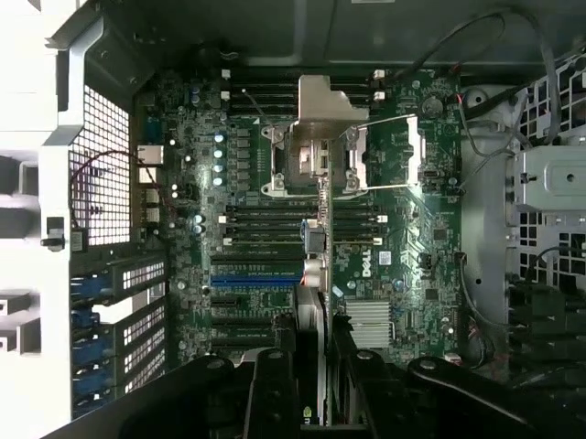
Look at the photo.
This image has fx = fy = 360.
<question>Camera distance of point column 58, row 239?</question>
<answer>Around 20 centimetres.</answer>
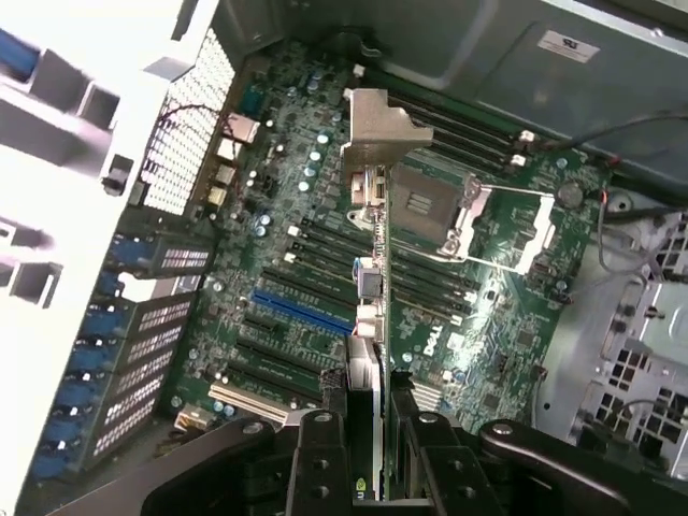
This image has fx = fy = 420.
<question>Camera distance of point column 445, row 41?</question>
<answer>Around 28 centimetres.</answer>
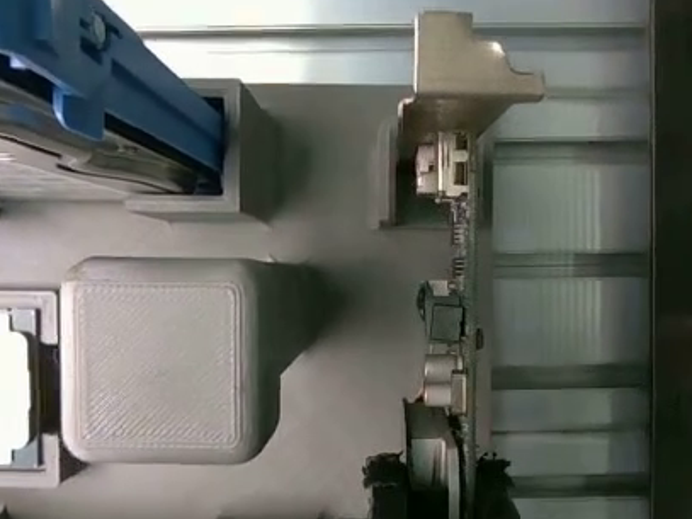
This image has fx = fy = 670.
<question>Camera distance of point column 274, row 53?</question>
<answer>Around 24 centimetres.</answer>
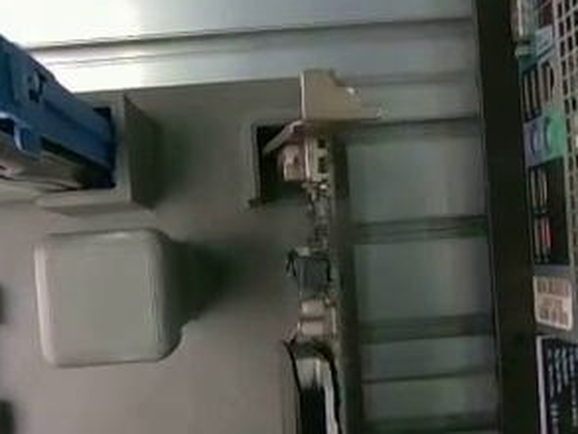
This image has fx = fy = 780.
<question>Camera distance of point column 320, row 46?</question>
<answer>Around 31 centimetres.</answer>
